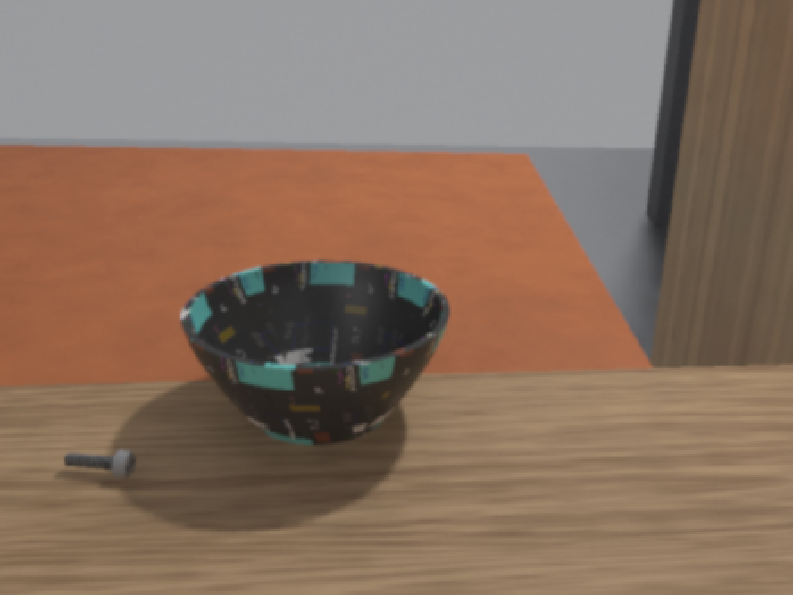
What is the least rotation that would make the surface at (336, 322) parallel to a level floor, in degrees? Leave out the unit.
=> 60
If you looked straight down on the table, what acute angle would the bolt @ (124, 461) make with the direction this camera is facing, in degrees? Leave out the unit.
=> 83
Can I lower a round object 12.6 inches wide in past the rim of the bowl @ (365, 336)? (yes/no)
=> No
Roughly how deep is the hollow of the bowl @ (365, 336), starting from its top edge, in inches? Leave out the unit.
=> 2.7
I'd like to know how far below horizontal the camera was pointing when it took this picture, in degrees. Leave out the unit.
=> 23
